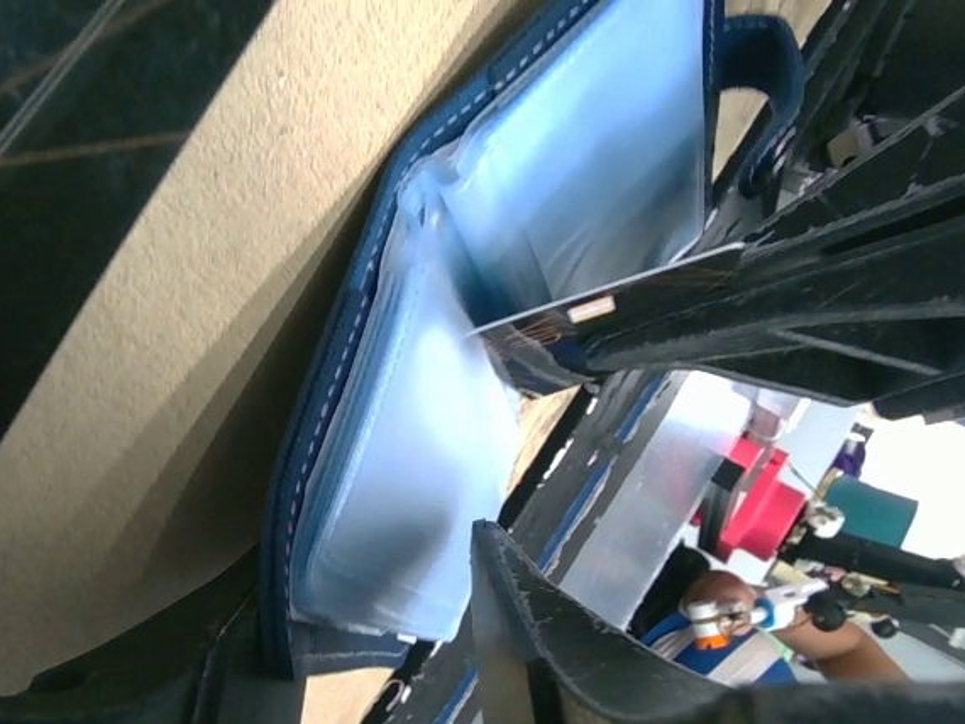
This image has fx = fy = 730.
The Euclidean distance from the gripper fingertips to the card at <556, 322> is 6 centimeters.
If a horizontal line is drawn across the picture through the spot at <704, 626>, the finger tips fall above it.
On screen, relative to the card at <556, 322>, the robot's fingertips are lower.
